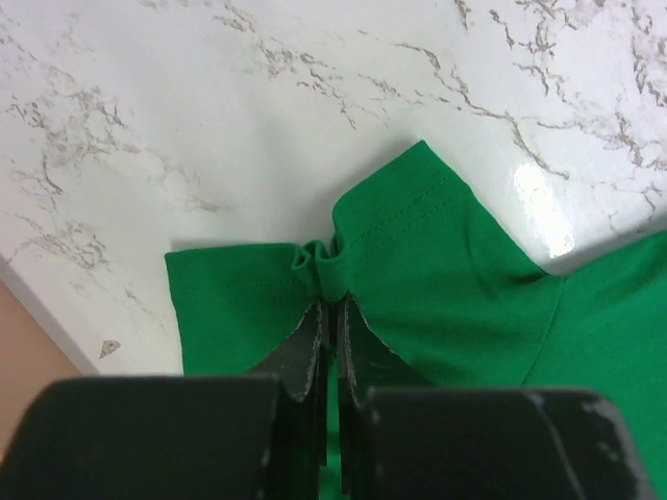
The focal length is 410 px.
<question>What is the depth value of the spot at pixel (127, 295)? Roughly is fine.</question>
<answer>6 in</answer>
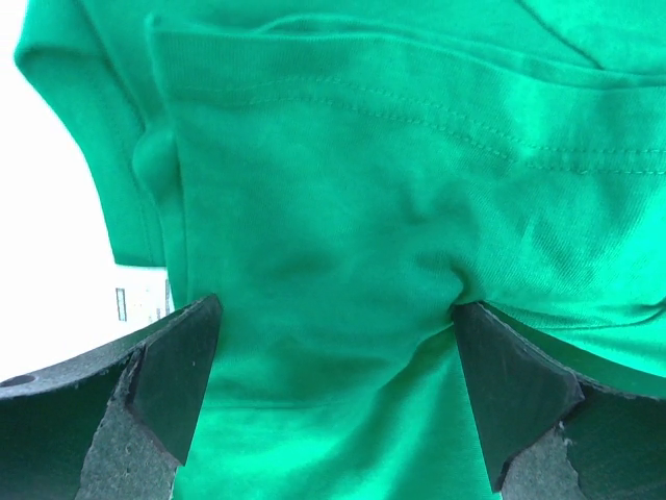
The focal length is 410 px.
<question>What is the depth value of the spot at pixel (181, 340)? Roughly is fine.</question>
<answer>4 in</answer>
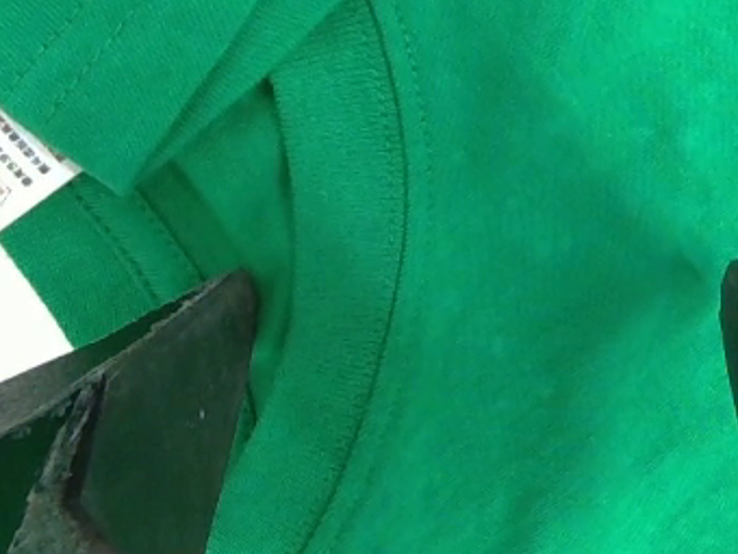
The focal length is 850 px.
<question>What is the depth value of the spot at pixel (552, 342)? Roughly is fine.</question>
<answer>6 in</answer>
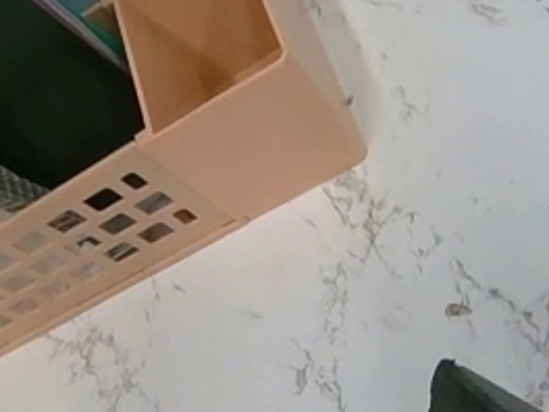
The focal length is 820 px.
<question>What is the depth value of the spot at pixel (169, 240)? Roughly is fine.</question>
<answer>15 in</answer>
